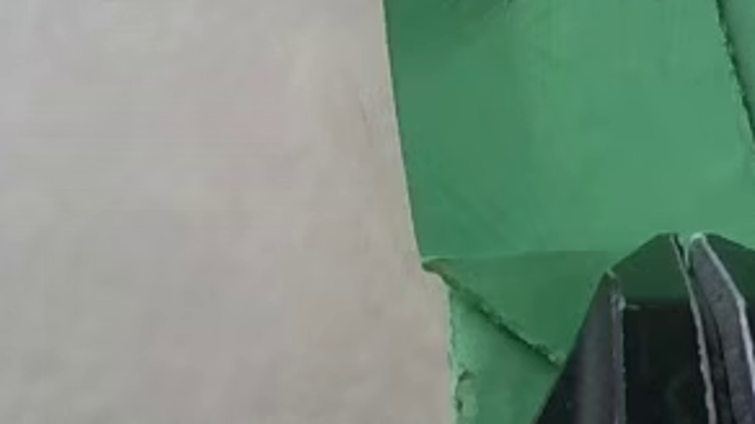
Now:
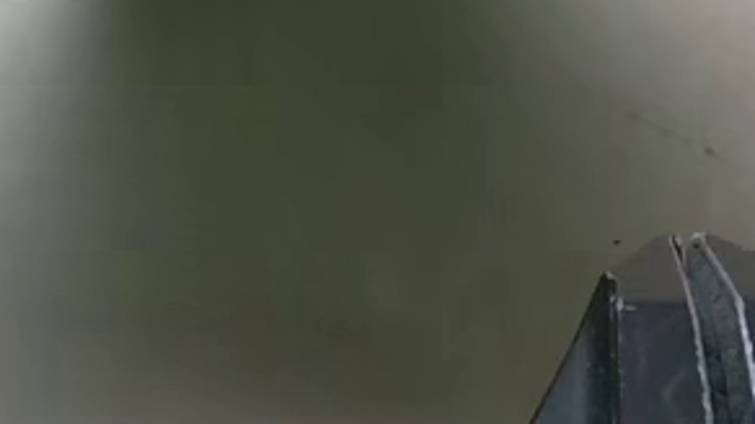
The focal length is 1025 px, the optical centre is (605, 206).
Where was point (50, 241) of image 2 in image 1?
out of view
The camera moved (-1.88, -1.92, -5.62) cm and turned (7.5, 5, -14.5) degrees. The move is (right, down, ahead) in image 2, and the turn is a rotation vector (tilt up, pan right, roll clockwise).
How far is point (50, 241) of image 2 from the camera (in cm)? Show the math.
Same point in image 1: out of view, so can't triangulate
Depth by eye ≈ 15.0 cm
